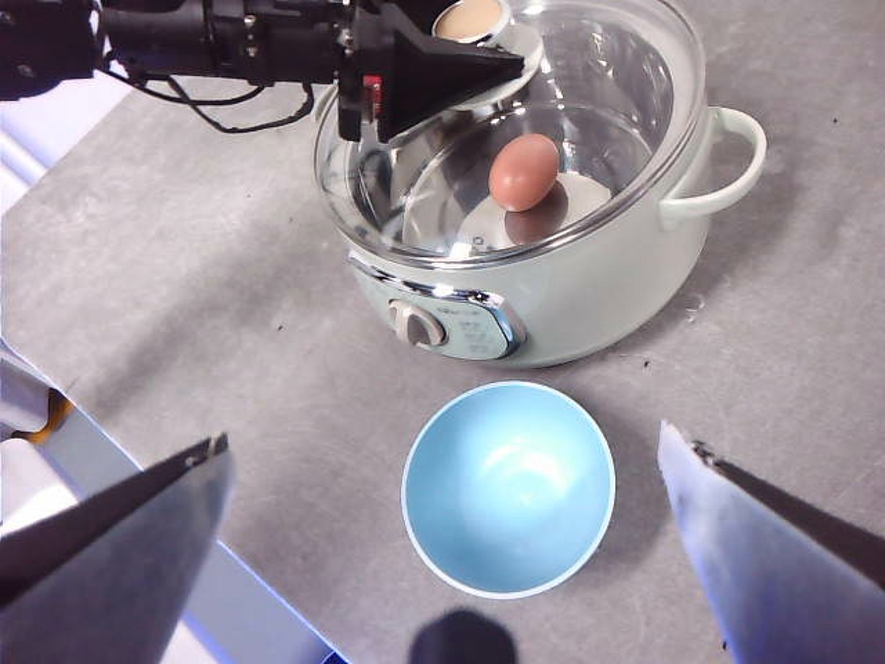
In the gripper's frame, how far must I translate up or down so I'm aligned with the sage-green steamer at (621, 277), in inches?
The TCP, moving up or down in the gripper's frame to center on the sage-green steamer at (621, 277), needs to go 1 inch down.
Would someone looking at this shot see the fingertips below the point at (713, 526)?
No.
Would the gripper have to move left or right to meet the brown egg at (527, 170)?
I'm going with right.
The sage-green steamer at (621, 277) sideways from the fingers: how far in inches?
4 inches to the right, roughly.
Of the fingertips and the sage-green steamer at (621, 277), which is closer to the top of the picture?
The sage-green steamer at (621, 277) is nearer the top of the picture than the fingertips.
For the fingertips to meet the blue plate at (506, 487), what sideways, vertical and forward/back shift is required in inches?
1 inch to the right, 6 inches down and 8 inches forward.
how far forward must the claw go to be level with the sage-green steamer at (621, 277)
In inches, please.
Close to 9 inches.
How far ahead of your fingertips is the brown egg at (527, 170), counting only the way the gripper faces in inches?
12 inches along the approach axis.
